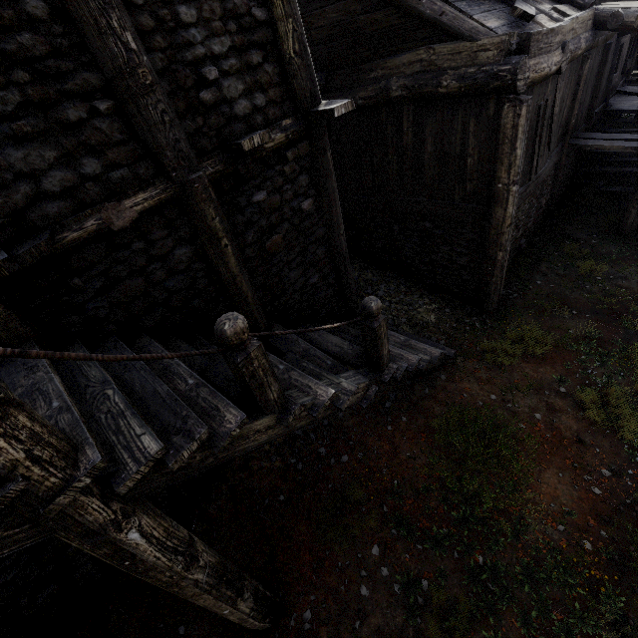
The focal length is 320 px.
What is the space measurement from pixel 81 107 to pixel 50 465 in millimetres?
3307

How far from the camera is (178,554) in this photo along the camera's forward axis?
9.13 ft

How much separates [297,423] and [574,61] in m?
10.8

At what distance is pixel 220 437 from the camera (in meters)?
2.75

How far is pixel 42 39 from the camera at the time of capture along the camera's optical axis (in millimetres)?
2842

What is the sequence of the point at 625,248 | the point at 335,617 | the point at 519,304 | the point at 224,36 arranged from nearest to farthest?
the point at 224,36 < the point at 335,617 < the point at 519,304 < the point at 625,248

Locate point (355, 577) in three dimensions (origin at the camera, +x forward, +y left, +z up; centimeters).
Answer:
(479, -55, -388)

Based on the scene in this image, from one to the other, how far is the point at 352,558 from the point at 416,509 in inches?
50.1

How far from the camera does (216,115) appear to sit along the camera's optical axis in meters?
4.09

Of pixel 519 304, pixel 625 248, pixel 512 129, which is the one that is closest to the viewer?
pixel 512 129

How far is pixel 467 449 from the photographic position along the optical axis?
5898 millimetres

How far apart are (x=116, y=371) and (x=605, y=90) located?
17178mm

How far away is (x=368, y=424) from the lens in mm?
6480

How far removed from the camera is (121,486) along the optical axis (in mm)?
2127

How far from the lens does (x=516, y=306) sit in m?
8.19

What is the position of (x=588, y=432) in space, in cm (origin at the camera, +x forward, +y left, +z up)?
(572, -483, -203)

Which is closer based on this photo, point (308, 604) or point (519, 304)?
point (308, 604)

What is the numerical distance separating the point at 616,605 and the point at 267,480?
5.12m

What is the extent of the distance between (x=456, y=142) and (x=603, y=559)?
746 cm

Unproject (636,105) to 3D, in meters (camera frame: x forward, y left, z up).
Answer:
(11.55, -11.49, 7.74)

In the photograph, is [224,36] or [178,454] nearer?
[178,454]

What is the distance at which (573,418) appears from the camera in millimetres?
5969

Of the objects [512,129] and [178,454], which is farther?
[512,129]
